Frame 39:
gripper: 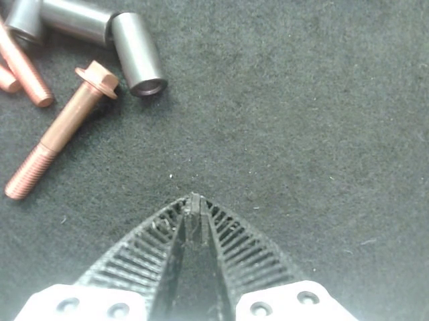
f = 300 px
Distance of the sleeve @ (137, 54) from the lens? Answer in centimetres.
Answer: 14
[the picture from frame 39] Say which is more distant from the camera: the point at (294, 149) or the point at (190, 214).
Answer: point at (294, 149)
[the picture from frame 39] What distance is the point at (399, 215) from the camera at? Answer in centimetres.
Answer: 14
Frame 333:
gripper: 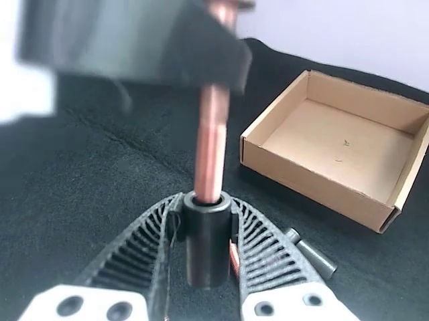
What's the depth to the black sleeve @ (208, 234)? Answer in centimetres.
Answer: 12
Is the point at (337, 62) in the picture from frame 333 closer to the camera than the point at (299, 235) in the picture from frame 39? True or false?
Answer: false
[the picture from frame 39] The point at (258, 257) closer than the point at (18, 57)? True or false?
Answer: true
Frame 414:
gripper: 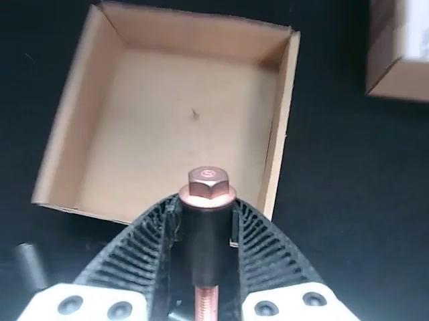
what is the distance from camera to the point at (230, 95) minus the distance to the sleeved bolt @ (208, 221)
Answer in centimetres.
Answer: 14
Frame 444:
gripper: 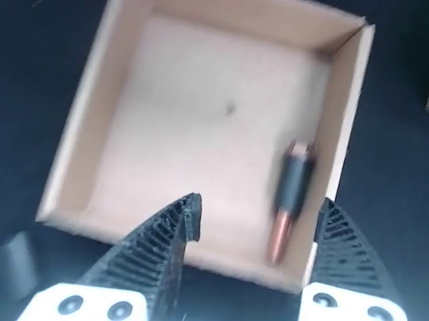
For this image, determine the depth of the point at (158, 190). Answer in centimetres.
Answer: 19
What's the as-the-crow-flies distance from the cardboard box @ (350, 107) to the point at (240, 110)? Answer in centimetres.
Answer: 6
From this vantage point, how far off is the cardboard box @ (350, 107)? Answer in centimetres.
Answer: 16
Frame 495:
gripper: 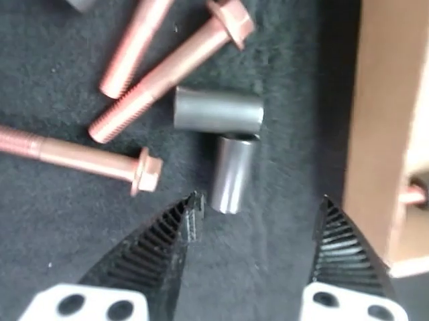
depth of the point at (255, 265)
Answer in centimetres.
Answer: 19
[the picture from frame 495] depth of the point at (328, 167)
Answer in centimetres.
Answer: 18
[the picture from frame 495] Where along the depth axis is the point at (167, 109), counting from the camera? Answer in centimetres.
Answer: 14
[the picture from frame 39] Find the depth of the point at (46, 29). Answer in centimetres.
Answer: 15
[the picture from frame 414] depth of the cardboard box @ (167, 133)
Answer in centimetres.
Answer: 24
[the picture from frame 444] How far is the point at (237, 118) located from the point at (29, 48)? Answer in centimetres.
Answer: 15
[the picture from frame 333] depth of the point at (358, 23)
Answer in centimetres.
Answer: 40
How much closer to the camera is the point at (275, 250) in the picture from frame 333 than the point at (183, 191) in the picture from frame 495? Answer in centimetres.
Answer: 6
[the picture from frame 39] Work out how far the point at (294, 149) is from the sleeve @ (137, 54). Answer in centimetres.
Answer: 9
